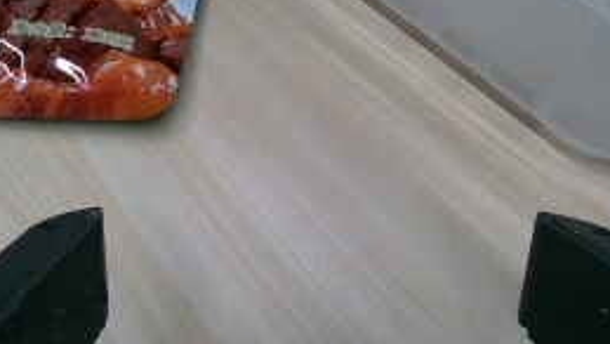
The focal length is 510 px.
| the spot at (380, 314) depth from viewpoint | 138 millimeters |
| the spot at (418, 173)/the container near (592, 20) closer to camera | the container near (592, 20) |
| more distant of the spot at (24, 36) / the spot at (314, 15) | the spot at (314, 15) |
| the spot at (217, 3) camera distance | 205 millimeters |
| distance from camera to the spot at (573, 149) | 175 millimeters |
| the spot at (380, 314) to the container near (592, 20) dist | 94 millimeters |
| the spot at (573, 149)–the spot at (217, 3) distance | 140 millimeters |
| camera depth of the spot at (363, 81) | 186 millimeters |
